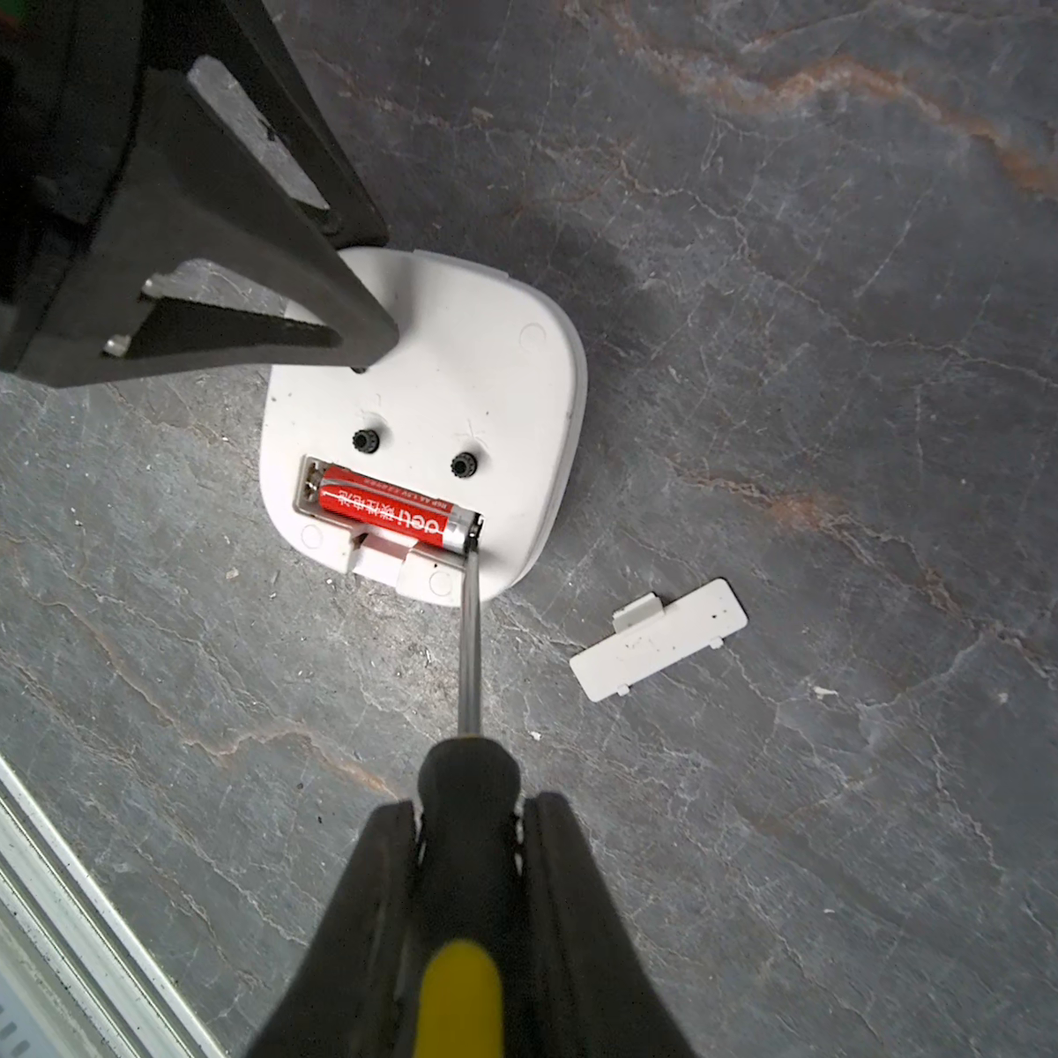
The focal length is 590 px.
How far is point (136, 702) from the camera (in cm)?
25.6
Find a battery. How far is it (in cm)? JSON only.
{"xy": [389, 512], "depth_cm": 17.6}
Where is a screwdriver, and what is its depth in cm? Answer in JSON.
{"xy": [468, 770], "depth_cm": 8.4}
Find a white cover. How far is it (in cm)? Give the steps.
Position in the image: (658, 637)
Edges: (574, 674), (735, 594)
Apparent span = √((735 - 574)² + (674 - 594)²) = 180 px
True span ≈ 5.8 cm
Distance = focal length × true span / apparent span = 590 × 5.8 / 180 = 19.0 cm
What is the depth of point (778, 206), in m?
0.171
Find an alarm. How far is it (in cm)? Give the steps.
Position in the image: (437, 393)
Edges: (374, 580), (468, 262)
Apparent span = √((468 - 374)² + (580 - 262)²) = 332 px
True span ≈ 9.0 cm
Distance = focal length × true span / apparent span = 590 × 9.0 / 332 = 16.0 cm
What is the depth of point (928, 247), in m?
0.164
